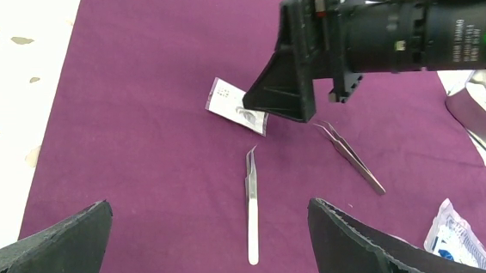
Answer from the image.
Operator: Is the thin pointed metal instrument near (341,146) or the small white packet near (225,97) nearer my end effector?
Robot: the small white packet
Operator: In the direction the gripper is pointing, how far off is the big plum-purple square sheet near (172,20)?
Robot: 30.6 cm
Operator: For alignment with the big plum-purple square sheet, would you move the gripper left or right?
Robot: left
